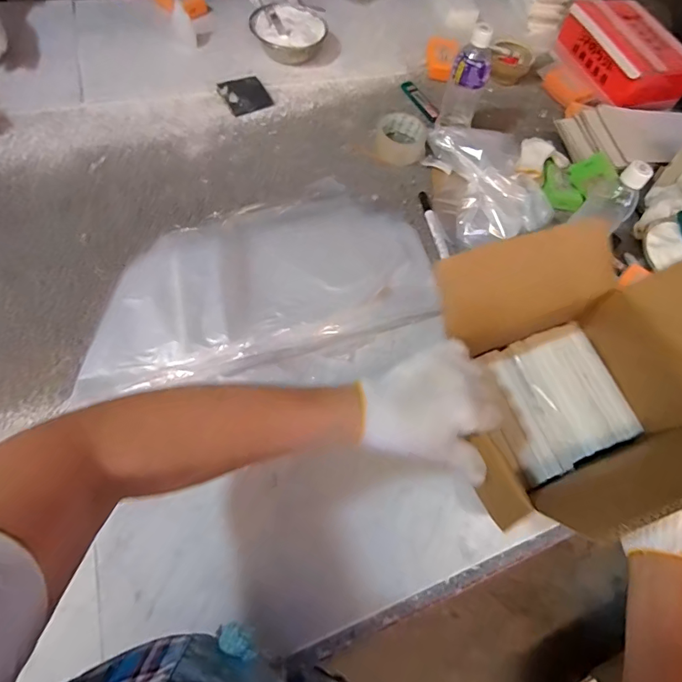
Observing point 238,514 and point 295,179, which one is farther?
point 295,179

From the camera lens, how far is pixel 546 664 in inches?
44.11

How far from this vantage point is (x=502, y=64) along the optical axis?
843 mm

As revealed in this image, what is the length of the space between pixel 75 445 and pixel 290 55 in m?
0.846

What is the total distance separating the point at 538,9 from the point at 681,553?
1176mm

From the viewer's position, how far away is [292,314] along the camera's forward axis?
61.5cm

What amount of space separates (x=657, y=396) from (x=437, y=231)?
389 millimetres

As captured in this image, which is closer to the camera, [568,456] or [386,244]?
[568,456]

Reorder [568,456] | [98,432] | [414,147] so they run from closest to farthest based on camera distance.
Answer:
[98,432] < [568,456] < [414,147]

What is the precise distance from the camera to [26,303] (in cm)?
62.8

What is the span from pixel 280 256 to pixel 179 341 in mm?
183

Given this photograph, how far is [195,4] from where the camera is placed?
0.887 metres

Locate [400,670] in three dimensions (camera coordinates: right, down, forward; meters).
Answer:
(0.166, 0.845, 1.210)

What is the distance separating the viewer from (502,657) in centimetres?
118.8

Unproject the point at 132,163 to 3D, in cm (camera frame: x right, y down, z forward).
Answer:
(-34.0, -29.8, 73.6)

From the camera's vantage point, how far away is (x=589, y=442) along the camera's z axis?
48.9 centimetres

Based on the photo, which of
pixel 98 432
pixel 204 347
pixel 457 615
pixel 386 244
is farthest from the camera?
pixel 457 615

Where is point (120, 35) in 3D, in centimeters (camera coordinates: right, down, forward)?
(-42.5, -59.9, 84.2)

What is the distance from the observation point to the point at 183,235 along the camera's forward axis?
653mm

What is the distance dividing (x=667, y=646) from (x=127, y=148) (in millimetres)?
930

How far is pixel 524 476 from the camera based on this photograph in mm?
468

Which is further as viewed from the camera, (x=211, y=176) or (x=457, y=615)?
(x=457, y=615)

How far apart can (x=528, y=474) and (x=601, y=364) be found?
17.6 cm
